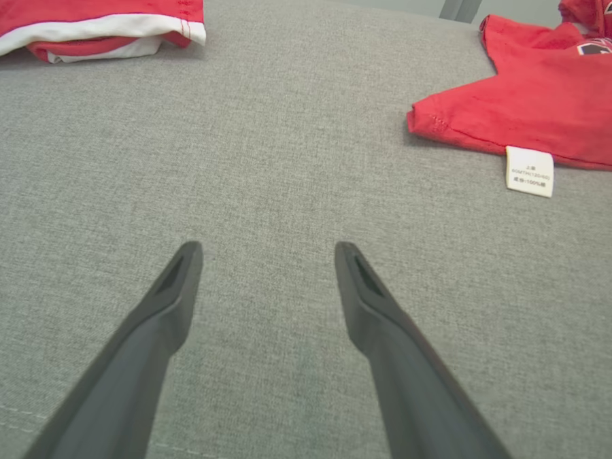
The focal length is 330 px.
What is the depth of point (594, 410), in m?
0.126
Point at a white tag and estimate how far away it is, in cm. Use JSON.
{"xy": [528, 164], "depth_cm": 18.4}
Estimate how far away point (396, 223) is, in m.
0.166
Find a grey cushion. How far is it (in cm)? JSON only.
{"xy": [15, 208], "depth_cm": 16.3}
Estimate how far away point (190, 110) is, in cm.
20.7
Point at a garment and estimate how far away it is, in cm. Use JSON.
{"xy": [586, 99], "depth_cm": 19.9}
